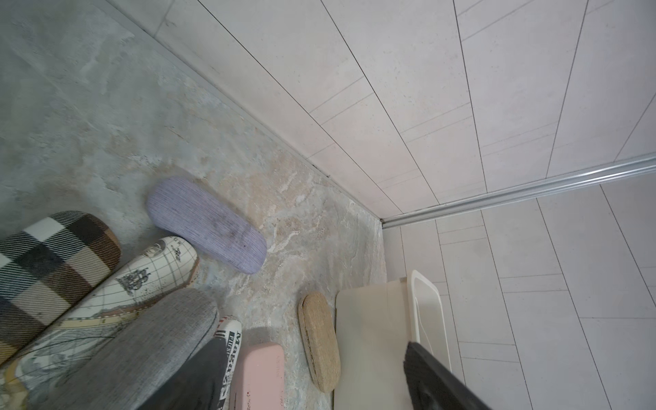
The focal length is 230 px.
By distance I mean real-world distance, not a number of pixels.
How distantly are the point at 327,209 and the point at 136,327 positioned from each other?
41.1 centimetres

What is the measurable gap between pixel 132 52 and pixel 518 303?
0.906 metres

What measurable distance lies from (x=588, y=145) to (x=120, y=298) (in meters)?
0.863

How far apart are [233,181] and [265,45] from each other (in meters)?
0.192

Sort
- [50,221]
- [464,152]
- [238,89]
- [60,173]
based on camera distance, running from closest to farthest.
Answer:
[50,221]
[60,173]
[238,89]
[464,152]

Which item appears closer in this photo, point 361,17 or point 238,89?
point 361,17

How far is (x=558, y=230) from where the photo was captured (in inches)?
23.19

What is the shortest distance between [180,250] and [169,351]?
0.098m

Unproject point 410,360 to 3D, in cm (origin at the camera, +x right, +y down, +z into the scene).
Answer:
(3.5, 5.2, 8.8)

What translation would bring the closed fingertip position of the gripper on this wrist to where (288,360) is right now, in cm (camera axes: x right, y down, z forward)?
(-4.8, 16.6, 26.8)

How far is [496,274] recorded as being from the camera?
64.1 centimetres

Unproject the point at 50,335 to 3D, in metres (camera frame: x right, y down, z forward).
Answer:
(-0.191, 0.079, 0.162)

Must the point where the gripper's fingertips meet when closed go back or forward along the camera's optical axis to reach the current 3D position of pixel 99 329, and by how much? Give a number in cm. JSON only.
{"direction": "forward", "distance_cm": 8.4}

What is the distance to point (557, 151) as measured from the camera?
0.532 m

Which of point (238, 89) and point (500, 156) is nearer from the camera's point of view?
point (238, 89)

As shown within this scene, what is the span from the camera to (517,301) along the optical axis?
23.53 inches

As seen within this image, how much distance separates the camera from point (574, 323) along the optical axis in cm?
52.9

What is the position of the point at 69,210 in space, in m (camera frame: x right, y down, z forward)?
(-0.223, -0.004, 0.205)

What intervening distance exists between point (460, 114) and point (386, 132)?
5.45 inches

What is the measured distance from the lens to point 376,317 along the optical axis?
1.380 feet

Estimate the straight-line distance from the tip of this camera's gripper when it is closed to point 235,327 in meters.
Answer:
0.194

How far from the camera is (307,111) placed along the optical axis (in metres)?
0.438

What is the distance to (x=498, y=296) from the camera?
624mm

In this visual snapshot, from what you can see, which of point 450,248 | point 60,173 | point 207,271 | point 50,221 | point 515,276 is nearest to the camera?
point 50,221

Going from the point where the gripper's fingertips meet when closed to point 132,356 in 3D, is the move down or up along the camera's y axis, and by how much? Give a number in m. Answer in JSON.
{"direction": "down", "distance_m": 0.046}

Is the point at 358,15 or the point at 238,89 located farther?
the point at 238,89

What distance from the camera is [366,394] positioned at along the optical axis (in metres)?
0.382
